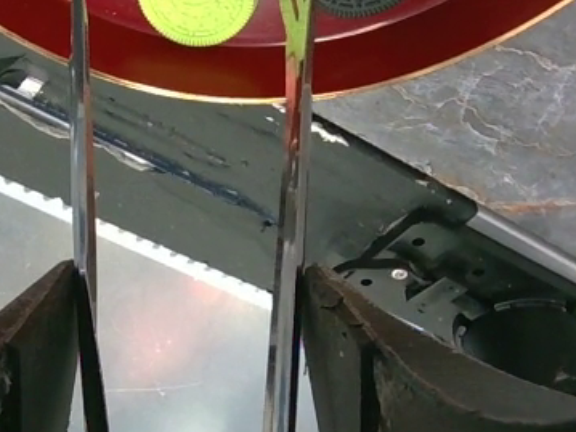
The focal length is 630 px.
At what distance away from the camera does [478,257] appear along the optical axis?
13.41 inches

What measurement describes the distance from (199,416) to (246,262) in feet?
0.646

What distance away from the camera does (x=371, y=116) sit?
28.3cm

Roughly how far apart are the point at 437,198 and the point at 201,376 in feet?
0.731

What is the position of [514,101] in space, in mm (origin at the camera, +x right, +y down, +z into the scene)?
(94, -48, 277)

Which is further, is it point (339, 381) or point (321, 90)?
point (321, 90)

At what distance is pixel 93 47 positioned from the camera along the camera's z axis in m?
0.236

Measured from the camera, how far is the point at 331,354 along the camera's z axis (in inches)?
4.75

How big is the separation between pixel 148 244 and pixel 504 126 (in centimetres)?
18.8

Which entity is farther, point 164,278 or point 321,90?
point 164,278

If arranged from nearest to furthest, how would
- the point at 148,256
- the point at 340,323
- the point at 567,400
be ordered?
the point at 567,400
the point at 340,323
the point at 148,256

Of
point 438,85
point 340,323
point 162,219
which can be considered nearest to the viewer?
point 340,323

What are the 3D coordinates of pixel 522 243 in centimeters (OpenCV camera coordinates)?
(11.8, 1.4, 34.1)

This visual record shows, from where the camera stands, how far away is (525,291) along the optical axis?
0.348m

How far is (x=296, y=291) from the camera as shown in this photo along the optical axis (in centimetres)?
15.2

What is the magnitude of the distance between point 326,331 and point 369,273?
0.748 ft

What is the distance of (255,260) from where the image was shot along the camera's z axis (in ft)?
1.144

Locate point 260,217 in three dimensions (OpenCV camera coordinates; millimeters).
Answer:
(-15, 1, 324)

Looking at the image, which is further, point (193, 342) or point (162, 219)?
point (193, 342)

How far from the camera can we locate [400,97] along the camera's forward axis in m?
0.275

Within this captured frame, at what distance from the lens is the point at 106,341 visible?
417 mm

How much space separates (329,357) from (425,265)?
0.234 m
